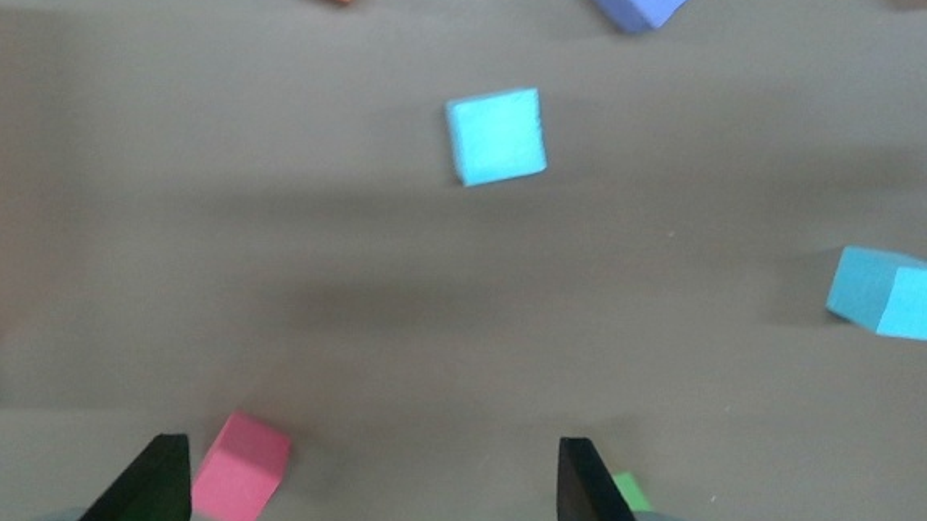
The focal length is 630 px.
The photo shows the pink block @ (x=241, y=473), relative to the blue cube @ (x=879, y=292), on the left.
The answer for where the pink block @ (x=241, y=473) is vertically in the image relative to the blue cube @ (x=879, y=292) is down.
